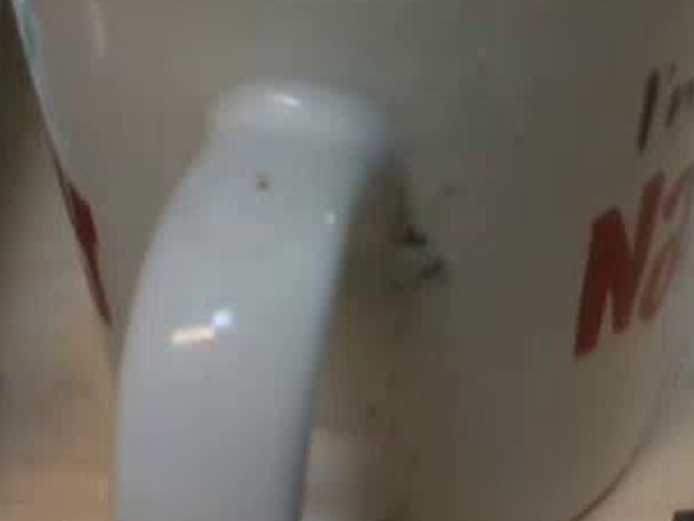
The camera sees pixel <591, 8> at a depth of 5.0 inches.
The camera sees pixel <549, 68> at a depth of 5.1 inches.
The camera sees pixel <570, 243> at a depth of 5.8 inches.
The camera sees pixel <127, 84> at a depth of 5.4 inches.
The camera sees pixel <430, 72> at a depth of 4.9 inches.
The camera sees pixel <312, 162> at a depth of 4.9 inches.
